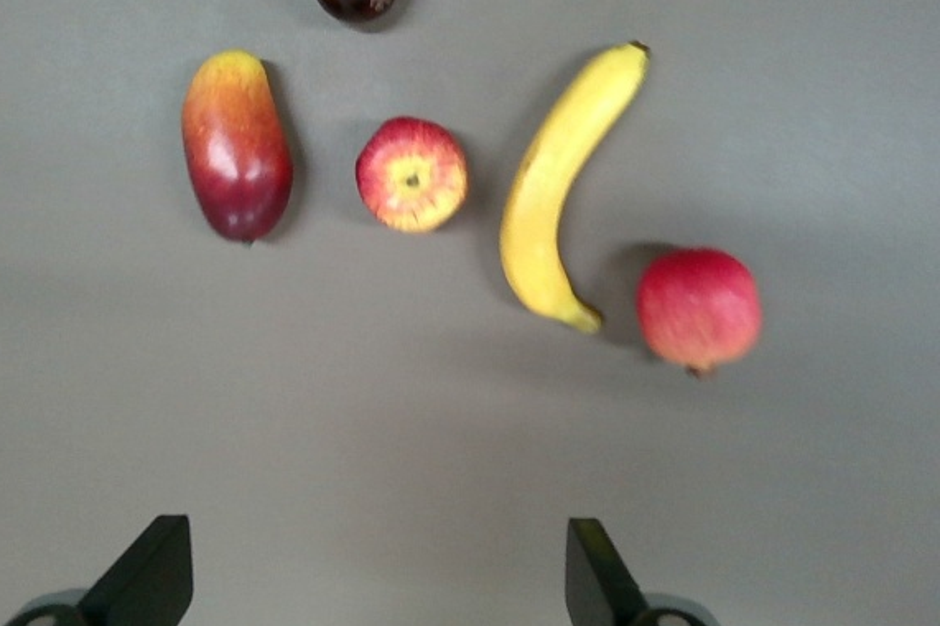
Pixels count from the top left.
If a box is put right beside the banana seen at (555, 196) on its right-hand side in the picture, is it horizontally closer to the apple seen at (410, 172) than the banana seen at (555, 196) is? No
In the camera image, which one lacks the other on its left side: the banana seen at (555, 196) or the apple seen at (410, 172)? The apple
